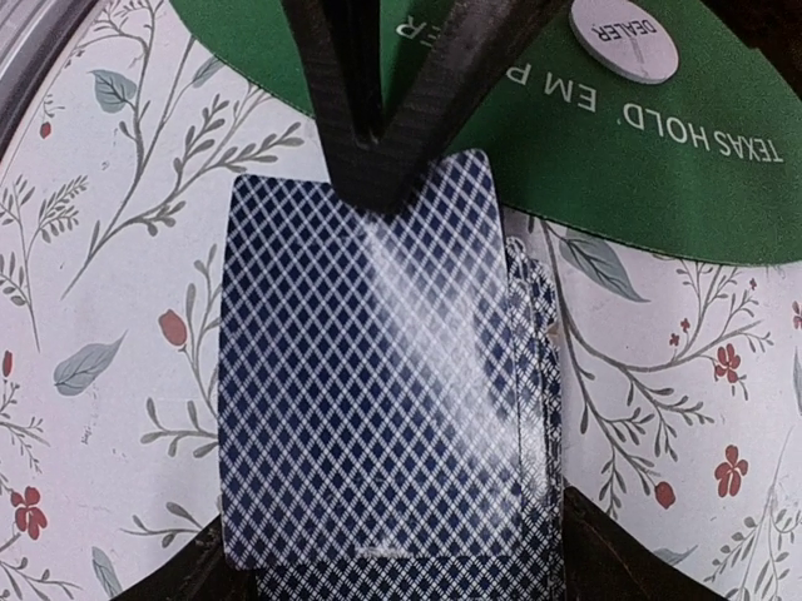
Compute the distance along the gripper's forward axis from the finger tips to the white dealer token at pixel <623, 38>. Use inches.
3.6 inches
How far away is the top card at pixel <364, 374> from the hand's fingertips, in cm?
4.2 centimeters
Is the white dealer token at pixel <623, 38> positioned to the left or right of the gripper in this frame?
right
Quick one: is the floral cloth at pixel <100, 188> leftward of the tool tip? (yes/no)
yes
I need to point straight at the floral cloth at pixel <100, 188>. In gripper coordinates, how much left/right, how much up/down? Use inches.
left: 3.9 inches, then up: 2.8 inches
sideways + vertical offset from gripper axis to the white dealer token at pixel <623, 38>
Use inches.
right: 3.2 inches, then up: 4.8 inches
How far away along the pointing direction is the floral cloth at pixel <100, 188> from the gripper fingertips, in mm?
53 millimeters
